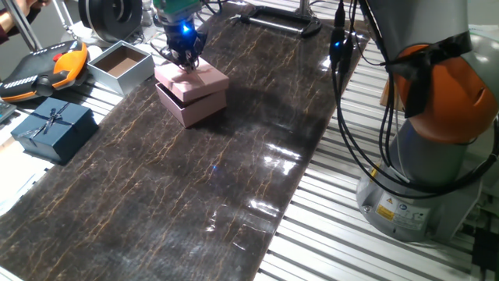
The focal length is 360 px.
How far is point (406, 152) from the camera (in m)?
0.67
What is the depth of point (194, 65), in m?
0.98
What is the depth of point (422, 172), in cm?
64.9
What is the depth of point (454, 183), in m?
0.65
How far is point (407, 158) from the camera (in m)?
0.67
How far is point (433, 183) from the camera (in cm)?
64.4
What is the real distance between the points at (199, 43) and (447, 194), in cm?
68.1
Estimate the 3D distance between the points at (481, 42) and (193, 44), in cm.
63.3
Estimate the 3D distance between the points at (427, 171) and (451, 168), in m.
0.04
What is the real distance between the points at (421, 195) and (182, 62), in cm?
65.7
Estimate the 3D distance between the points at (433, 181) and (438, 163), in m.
0.03
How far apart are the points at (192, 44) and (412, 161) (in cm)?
59.3
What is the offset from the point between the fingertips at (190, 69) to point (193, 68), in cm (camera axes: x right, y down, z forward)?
1.0, -0.3, -0.8
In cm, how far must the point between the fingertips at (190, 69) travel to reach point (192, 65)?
1.8
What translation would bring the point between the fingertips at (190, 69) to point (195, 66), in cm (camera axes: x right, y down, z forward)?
1.5, -0.6, -1.3
